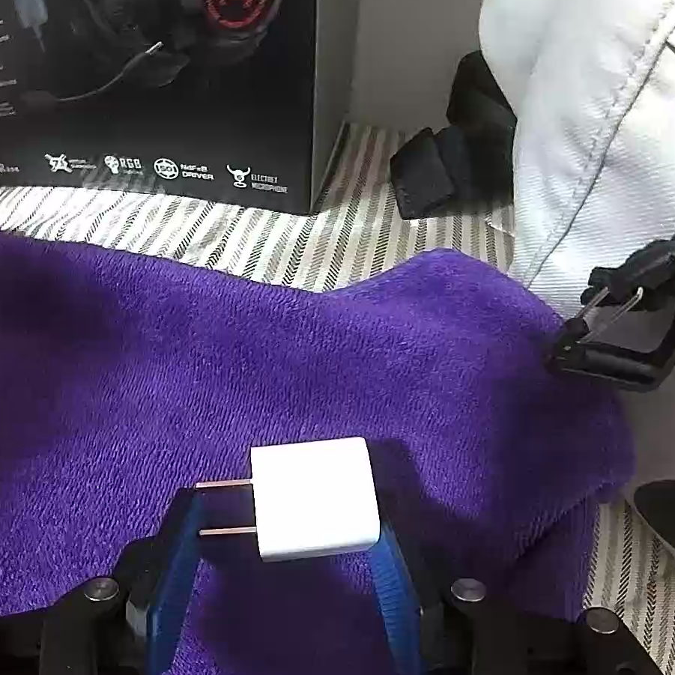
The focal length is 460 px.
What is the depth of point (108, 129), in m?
0.168
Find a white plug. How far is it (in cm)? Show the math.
Pixel: (315, 491)
Opposite edges: (283, 445), (294, 559)
Size in the image = √((294 − 283)² + (559 − 445)²) = 115 px
Physical size ≈ 2.7 cm
Depth = focal length × physical size ÷ size in the image = 460 × 2.7 ÷ 115 = 10.8 cm
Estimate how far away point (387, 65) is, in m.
0.193
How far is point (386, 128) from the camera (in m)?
0.227
